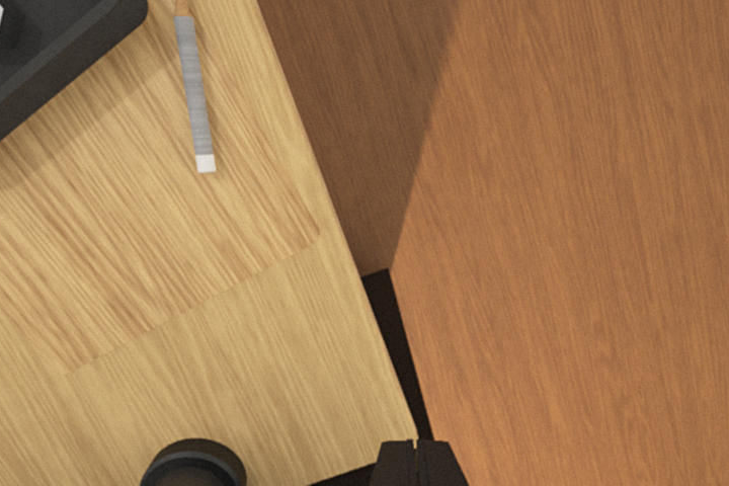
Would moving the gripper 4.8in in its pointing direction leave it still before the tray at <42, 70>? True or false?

True.

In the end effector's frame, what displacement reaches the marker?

Along the gripper's own axes, the marker is offset from the fingertips by 5.8in left, 4.9in up and 8.7in forward.

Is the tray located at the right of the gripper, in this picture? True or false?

False.

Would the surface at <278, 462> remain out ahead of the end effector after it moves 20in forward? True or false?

False.

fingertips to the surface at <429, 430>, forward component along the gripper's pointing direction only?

Along where the gripper points, the separation between its tips and the surface at <429, 430> is 12.8in.

